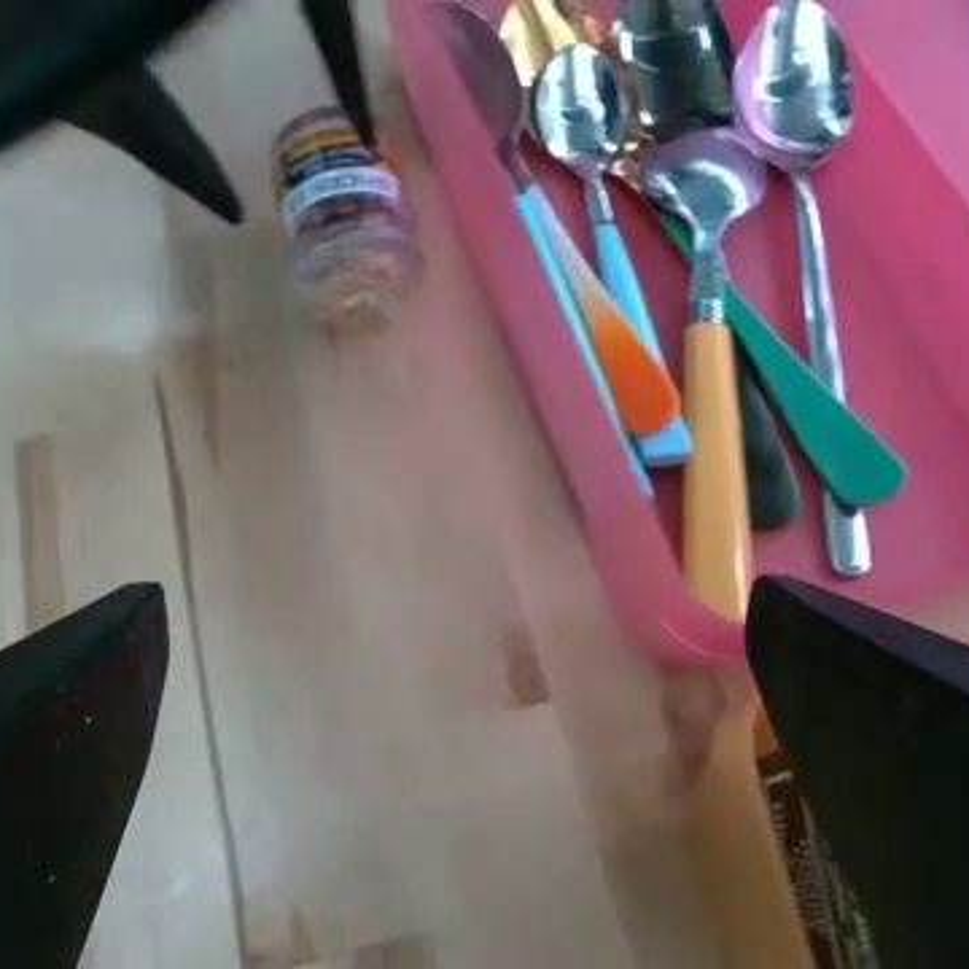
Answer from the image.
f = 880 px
<question>In the picture from the camera on the wrist, what's the up/down difference between the cutlery near (709, 235) and the gripper's direction line?
a) down: 3 cm
b) up: 3 cm</question>
<answer>b</answer>
<question>How far apart sideways are the gripper tips and the jar near (343, 197), and in what direction?
a) left: 3 cm
b) right: 3 cm</question>
<answer>a</answer>
<question>Distance the end effector must still advance to draw even with the jar near (343, 197)?
a) 9 cm
b) 16 cm
c) 31 cm</question>
<answer>b</answer>
<question>Say whether the cutlery near (709, 235) is left of the gripper.
a) No
b) Yes</question>
<answer>a</answer>
